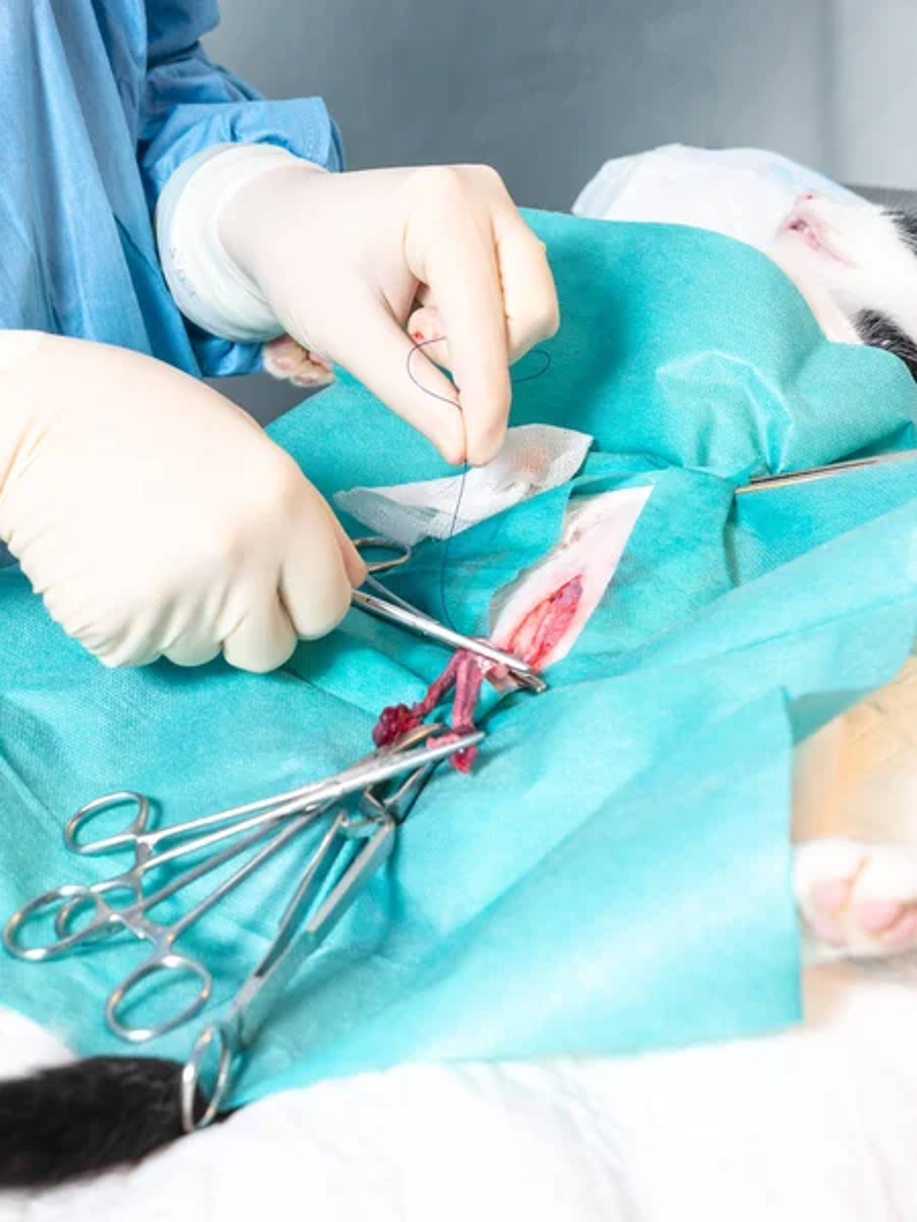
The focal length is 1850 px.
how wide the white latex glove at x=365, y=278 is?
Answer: ~0.082 m.
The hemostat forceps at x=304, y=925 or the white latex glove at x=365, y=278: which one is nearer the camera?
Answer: The hemostat forceps.
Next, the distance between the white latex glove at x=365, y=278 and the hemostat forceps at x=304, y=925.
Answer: ~0.253 m.
